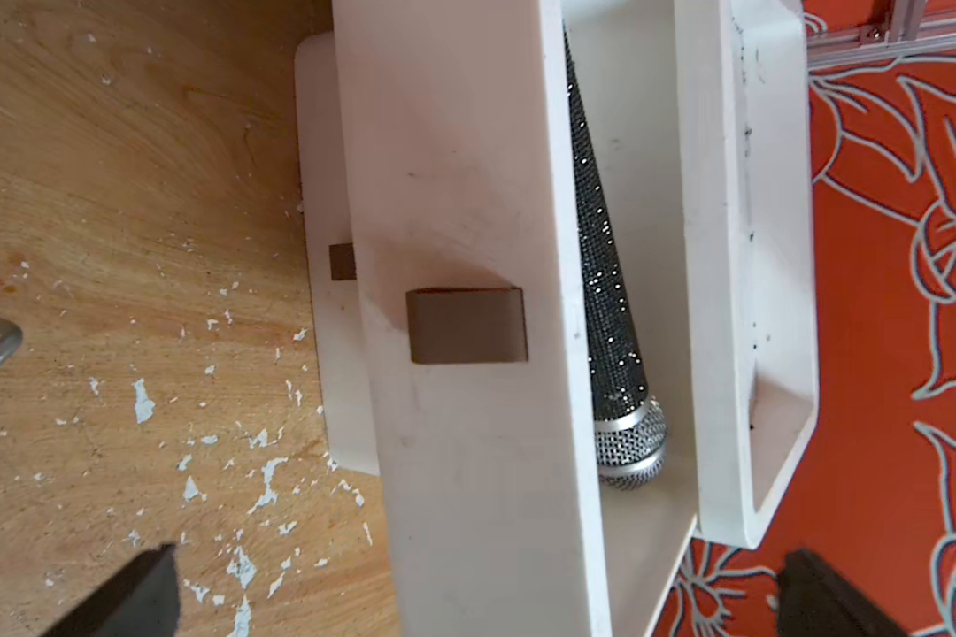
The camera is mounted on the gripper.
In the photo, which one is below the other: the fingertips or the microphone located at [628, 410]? the fingertips
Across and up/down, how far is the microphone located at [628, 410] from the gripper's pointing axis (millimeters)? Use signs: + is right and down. 76, 104
